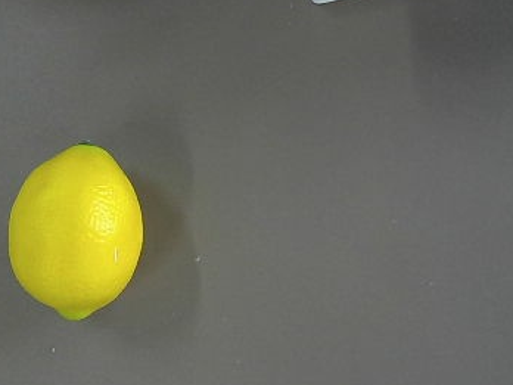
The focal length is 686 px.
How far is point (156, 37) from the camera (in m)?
0.411
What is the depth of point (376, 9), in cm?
40.3
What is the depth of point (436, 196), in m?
0.386
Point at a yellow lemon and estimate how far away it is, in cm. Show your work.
Location: (77, 231)
Edges: (34, 170), (117, 295)
Size in the image = √((117 - 34)² + (295 - 170)²) = 150 px
Physical size ≈ 7.7 cm
Distance = focal length × physical size / size in the image = 686 × 7.7 / 150 = 35.2 cm
